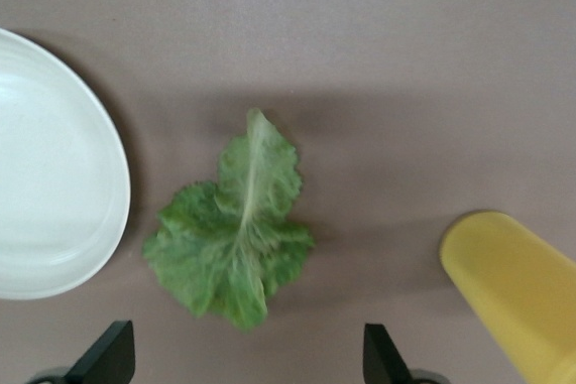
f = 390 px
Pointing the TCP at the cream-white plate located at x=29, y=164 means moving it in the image up.
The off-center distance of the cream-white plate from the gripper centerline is 173 millimetres to the left.
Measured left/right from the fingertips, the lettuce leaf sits 21 millimetres to the left.
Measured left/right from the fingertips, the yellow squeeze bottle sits 145 millimetres to the right.
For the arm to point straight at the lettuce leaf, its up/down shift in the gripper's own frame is 8 millimetres up.
